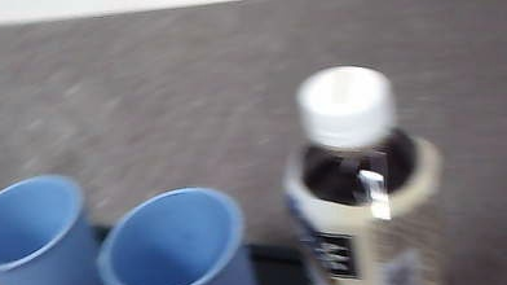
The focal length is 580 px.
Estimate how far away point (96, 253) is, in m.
0.41
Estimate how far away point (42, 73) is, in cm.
77.6
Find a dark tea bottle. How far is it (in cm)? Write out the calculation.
Position in the image: (364, 180)
Endpoints: (301, 249), (441, 239)
Size in pixels = sqrt((441 - 301)^2 + (249 - 239)^2) = 140 px
Physical size: about 5.9 cm
Depth = focal length * physical size / size in pixels = 580 * 5.9 / 140 = 24.4 cm
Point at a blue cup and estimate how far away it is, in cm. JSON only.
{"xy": [27, 239], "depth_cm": 42.4}
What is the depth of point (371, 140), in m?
0.22
